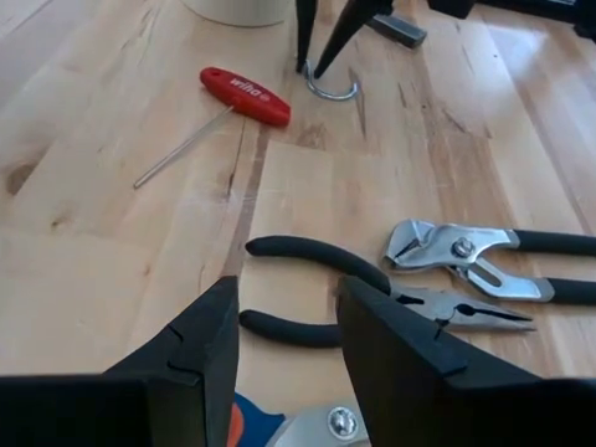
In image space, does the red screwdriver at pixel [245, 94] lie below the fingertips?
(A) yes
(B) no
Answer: (B) no
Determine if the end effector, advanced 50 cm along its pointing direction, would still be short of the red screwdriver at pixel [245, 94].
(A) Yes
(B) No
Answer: (B) No
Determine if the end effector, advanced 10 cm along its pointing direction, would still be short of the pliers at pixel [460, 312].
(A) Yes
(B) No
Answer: (B) No
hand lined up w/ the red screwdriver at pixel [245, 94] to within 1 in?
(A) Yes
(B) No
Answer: (B) No
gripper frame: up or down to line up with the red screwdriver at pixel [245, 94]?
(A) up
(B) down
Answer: (A) up
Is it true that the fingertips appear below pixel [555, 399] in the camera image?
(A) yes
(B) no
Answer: (B) no
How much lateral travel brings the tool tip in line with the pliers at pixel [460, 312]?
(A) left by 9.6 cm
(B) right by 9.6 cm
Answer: (B) right by 9.6 cm
